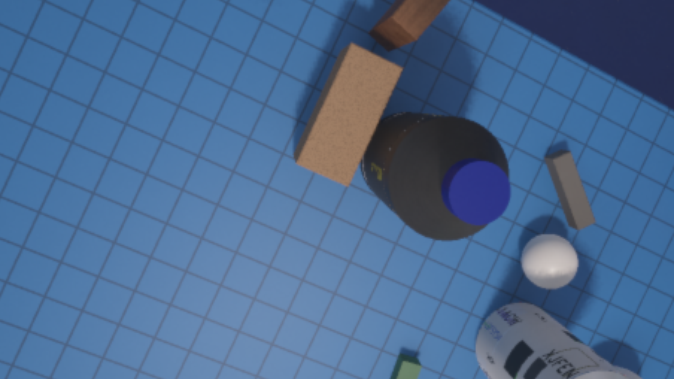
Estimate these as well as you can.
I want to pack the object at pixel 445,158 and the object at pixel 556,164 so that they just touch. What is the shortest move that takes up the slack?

Approximately 7 cm.

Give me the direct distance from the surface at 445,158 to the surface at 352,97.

Approximately 9 cm.

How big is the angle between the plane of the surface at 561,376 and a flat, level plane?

Approximately 89 deg.

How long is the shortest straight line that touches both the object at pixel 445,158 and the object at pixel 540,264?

Approximately 7 cm.

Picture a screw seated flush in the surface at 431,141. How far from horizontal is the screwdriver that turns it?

Approximately 34 deg.

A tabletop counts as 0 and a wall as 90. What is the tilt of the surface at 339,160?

Approximately 0 deg.

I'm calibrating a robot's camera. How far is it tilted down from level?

Approximately 79 deg.

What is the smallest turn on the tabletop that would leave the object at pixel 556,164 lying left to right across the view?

Approximately 67 deg.

